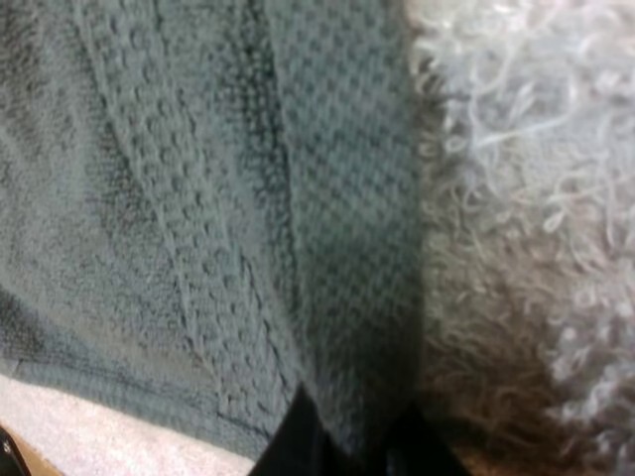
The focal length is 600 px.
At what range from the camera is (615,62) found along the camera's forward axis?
0.077m

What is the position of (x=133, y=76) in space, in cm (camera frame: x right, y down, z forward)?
(-4.9, -4.4, 15.5)

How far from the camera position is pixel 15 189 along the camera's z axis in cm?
23.9

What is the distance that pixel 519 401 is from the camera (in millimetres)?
122

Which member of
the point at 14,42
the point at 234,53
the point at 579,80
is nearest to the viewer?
the point at 579,80

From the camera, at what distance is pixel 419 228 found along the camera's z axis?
0.382 feet

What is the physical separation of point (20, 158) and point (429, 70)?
177 mm

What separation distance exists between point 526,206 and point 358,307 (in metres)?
0.039

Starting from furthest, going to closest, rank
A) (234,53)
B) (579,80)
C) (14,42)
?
(14,42) → (234,53) → (579,80)

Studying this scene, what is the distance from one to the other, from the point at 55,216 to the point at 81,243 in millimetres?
16

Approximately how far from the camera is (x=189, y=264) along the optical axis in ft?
0.598

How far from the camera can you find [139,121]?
16.2 centimetres

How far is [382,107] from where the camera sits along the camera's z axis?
106mm

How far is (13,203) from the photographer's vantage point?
0.805 ft

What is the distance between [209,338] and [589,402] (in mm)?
119

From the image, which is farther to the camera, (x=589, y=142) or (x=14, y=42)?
(x=14, y=42)

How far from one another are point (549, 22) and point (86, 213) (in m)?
0.161

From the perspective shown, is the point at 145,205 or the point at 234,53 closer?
the point at 234,53

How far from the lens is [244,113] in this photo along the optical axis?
0.127 m

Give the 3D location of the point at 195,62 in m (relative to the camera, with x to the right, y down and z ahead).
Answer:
(-0.029, -0.041, 0.136)

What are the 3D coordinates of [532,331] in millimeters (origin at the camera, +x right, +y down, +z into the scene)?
(38, 16, 112)

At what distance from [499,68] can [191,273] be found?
0.119m

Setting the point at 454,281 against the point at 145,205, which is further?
the point at 145,205
